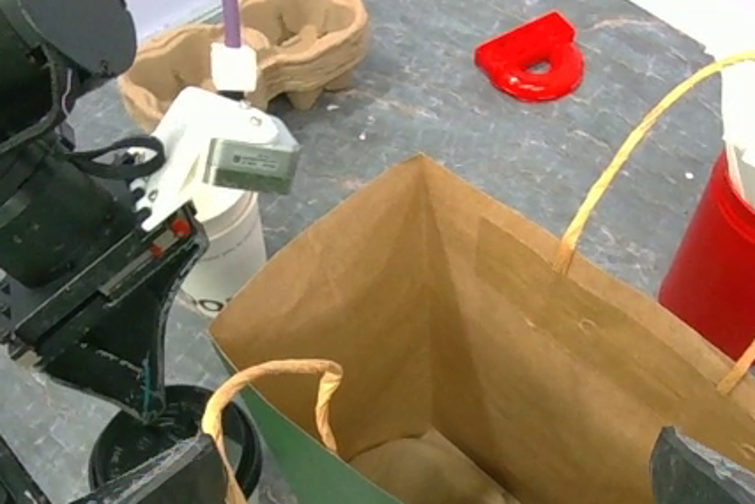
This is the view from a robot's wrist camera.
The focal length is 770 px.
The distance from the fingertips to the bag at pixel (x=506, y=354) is 219 millimetres.
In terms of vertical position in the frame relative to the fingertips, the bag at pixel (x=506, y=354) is further up.
